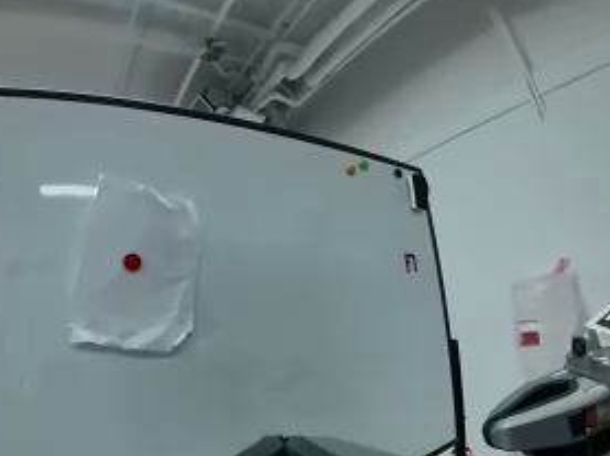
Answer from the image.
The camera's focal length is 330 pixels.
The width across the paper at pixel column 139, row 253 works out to 20.8 cm.
